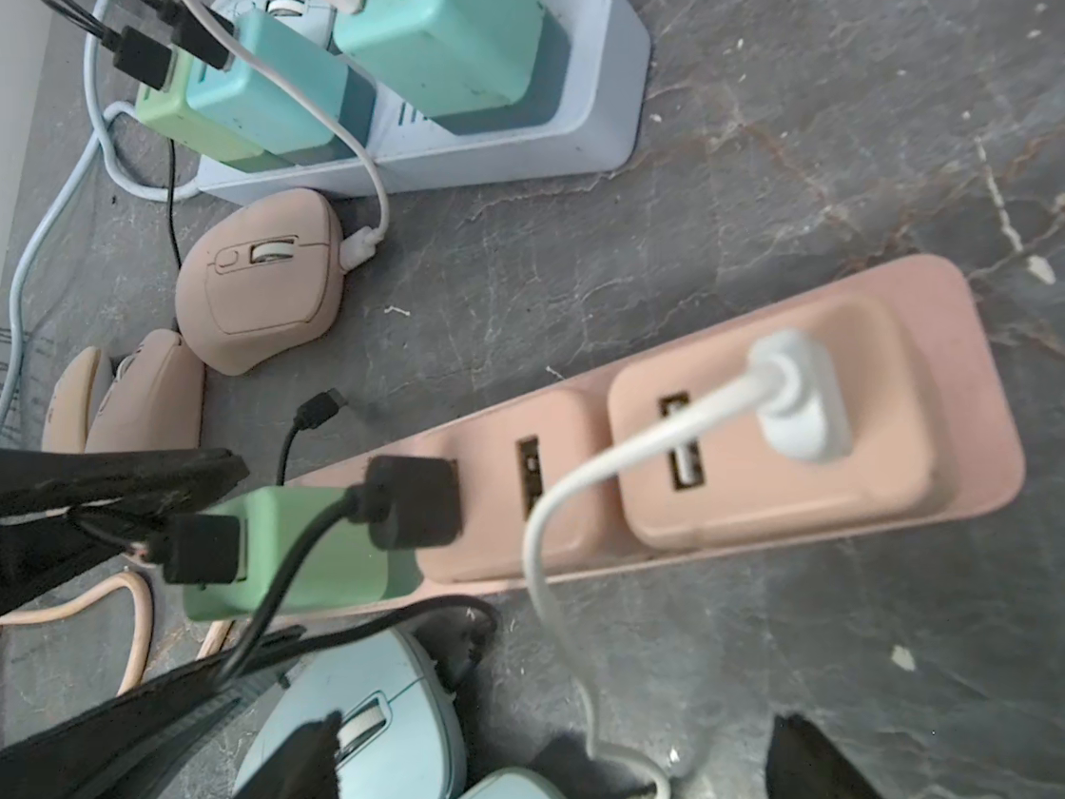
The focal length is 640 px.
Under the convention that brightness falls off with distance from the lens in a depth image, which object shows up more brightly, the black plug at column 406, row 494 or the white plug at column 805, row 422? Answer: the white plug
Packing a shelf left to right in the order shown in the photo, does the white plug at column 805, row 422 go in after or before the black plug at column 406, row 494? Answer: after
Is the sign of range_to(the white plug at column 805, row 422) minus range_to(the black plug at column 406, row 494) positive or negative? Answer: negative
